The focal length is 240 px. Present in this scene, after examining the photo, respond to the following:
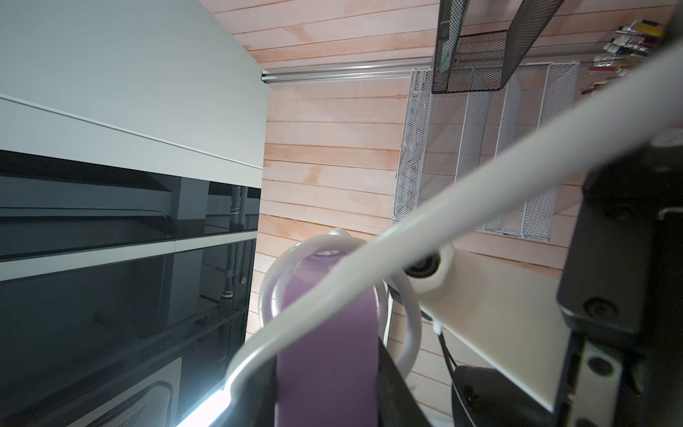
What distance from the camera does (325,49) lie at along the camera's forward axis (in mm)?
656

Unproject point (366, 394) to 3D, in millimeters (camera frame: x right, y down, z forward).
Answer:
(12, 53, 74)

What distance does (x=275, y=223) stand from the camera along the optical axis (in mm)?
848

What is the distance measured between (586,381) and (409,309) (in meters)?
0.054

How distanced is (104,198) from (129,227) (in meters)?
0.293

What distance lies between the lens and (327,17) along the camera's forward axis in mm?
548

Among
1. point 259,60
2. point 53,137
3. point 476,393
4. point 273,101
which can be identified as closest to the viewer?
point 476,393

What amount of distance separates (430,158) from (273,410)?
0.589 m

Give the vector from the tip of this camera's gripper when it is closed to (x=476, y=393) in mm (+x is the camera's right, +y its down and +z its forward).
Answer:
(83, 45, 39)

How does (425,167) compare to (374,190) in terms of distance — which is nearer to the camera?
(425,167)

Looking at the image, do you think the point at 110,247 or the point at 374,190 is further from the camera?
the point at 110,247

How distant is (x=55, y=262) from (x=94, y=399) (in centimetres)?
98.3

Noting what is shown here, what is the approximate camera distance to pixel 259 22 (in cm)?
60.3

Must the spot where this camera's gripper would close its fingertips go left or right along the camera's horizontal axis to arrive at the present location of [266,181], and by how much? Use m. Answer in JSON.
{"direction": "left", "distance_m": 0.219}

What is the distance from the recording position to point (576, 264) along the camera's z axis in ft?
0.267

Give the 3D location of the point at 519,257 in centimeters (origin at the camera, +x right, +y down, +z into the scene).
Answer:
(46.0, 10.4, 57.0)

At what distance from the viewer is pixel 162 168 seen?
161.1cm

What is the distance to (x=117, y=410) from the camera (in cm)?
162.1

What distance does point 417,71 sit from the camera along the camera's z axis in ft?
1.837

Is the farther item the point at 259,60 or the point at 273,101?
the point at 273,101

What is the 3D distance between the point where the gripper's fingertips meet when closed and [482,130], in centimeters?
59.2

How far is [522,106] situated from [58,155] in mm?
1850

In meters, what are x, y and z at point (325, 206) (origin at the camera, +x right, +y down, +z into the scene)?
(-0.009, -0.014, 0.769)

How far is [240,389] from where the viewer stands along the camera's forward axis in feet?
0.234

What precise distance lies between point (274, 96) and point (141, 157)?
1.168 m

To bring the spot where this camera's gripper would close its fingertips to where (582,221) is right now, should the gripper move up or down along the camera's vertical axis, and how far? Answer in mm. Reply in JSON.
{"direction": "up", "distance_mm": 47}

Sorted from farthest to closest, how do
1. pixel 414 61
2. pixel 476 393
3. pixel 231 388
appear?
pixel 414 61
pixel 476 393
pixel 231 388
